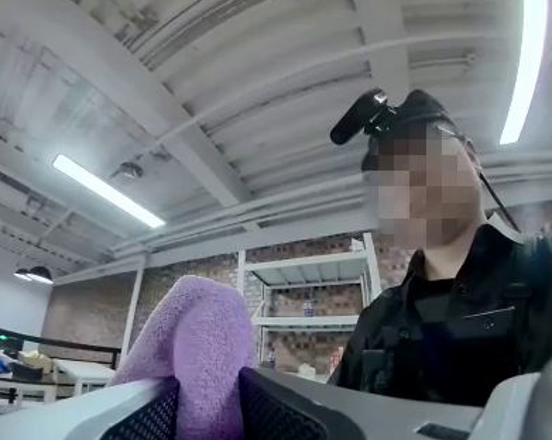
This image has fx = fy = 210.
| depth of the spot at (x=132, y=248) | 8.8 ft. |
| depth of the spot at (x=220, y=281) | 7.7 ft. |
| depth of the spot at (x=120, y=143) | 5.6 ft. |
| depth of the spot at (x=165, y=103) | 4.5 ft. |
